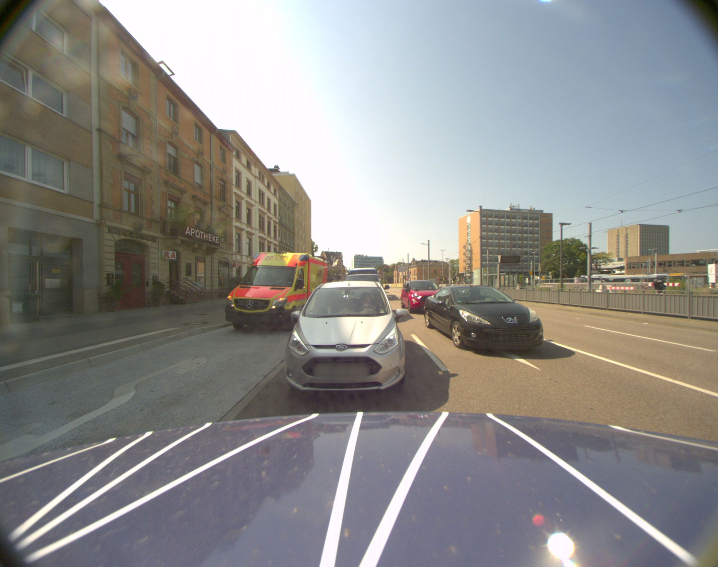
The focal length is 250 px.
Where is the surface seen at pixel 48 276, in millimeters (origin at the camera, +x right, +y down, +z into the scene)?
(-13737, -424, 11119)

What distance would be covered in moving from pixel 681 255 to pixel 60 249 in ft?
312

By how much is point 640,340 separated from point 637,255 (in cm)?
7901

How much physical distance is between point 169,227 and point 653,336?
2382cm

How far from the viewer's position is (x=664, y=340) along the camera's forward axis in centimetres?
699

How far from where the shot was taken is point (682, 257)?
181ft

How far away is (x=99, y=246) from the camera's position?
41.5 feet

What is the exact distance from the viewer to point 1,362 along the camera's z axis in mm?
4842

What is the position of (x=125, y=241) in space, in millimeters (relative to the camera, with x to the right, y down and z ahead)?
(-13278, -2531, 14223)

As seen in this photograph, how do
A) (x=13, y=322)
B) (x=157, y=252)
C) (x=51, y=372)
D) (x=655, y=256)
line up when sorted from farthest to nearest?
(x=655, y=256)
(x=157, y=252)
(x=13, y=322)
(x=51, y=372)

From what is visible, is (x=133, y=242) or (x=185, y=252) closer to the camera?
(x=133, y=242)

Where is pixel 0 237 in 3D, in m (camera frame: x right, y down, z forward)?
(-13.27, -1.80, 9.29)

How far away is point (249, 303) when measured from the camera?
7.26 meters

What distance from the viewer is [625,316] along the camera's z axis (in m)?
10.5

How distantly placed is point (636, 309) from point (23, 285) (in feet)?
81.9

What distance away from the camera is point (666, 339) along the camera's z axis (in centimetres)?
712

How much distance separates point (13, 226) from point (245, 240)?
18922mm

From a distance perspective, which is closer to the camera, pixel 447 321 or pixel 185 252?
pixel 447 321

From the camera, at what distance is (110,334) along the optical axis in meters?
7.69

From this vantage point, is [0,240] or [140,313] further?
[140,313]

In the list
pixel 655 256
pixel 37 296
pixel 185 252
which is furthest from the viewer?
pixel 655 256

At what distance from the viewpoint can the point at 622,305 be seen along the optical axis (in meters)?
10.8

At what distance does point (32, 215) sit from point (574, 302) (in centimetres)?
2494
